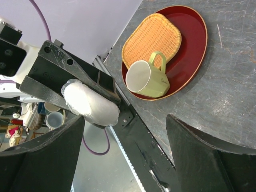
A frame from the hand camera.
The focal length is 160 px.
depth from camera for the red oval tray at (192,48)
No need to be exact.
0.43m
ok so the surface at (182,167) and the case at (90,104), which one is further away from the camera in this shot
the case at (90,104)
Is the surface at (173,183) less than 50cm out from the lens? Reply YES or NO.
YES
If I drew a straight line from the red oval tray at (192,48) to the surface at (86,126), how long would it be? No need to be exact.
0.53m
